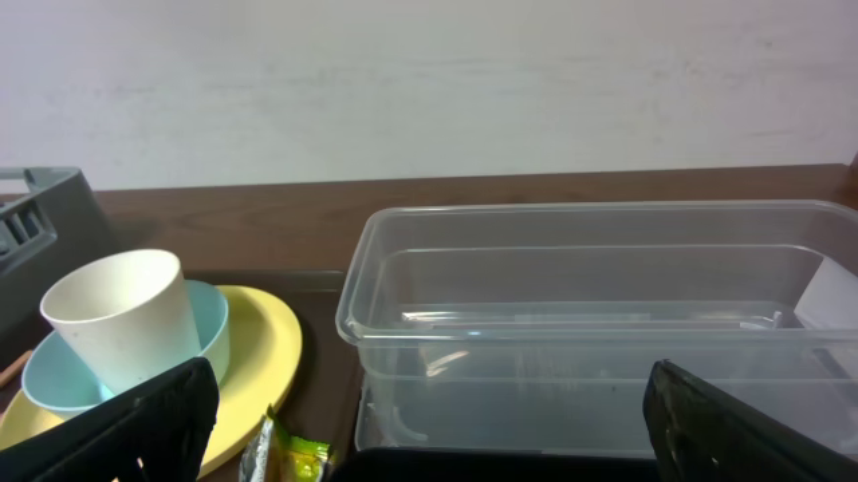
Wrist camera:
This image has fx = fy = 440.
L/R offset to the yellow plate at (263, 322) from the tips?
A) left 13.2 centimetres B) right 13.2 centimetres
A
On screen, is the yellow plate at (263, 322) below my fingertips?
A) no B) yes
A
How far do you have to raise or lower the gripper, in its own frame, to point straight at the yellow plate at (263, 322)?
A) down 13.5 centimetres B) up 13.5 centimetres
A
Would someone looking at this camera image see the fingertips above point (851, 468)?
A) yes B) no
A
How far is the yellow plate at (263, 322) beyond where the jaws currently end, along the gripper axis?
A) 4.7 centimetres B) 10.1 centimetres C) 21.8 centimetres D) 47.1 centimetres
C
